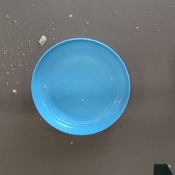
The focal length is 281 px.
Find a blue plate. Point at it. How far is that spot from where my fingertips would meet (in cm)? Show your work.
Where the fingertips would meet: at (72, 170), depth ≈ 16.4 cm
Blue plate: at (81, 85), depth ≈ 57.9 cm
Ahead = object depth - fingertip depth = 57.9 - 16.4 = 41.5 cm
Right of the fingertips ≈ -0.7 cm
Down from the fingertips ≈ -1.9 cm
Distance = sqrt(ahead^2 + right^2 + down^2) = sqrt(41.5^2 + (-0.7)^2 + (-1.9)^2) = 41.5 cm
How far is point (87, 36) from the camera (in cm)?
57.2
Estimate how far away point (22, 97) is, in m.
0.587
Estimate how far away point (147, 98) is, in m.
0.589
